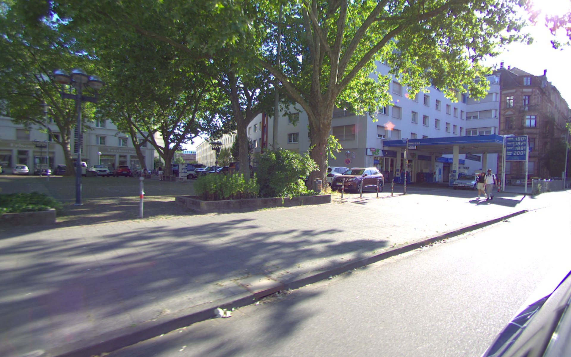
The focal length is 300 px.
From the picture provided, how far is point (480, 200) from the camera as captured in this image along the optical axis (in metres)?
16.1

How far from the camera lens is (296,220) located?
7801 mm

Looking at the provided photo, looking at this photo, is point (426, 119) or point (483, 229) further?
point (426, 119)

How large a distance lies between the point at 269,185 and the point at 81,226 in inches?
229

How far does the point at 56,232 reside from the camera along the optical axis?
18.8 ft

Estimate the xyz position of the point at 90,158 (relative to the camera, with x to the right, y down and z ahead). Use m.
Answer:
(-33.16, -2.78, 51.31)

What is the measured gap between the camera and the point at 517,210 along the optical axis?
12.3 m

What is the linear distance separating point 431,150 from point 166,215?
1659 inches

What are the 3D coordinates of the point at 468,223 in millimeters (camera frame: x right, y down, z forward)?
(5436, 1366, 8600)

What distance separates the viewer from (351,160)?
33.9 metres

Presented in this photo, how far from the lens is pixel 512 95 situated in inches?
1939

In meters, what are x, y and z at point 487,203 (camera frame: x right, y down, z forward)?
(10.03, 1.33, 14.40)

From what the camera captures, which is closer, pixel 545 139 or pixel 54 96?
pixel 54 96

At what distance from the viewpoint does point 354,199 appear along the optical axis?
43.5 ft

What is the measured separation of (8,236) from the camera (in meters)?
5.37

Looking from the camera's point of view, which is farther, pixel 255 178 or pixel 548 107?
pixel 548 107

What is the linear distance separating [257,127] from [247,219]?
4629 centimetres

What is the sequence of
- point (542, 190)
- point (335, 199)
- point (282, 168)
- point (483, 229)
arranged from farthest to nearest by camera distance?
point (542, 190) > point (335, 199) > point (282, 168) > point (483, 229)

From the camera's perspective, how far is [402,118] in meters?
37.1

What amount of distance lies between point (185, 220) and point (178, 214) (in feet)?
2.75

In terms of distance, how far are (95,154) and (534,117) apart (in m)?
73.3

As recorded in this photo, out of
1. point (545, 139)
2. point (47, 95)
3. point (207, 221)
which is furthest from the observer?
point (545, 139)

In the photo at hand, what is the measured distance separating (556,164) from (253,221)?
182 feet
